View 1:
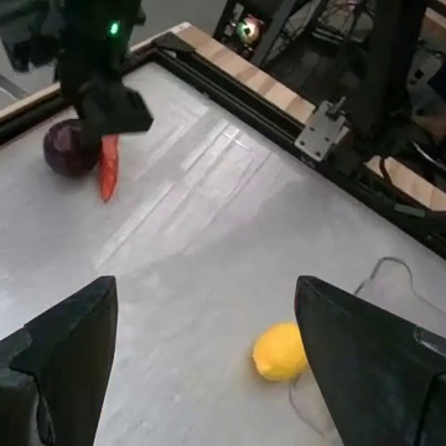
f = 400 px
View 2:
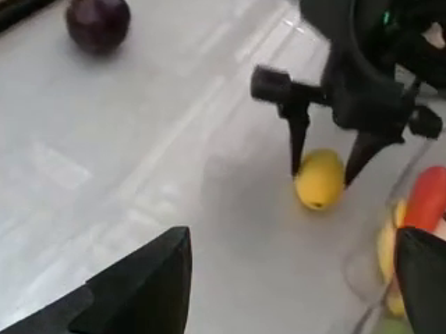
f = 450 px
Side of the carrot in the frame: right.
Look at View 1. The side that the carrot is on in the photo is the left.
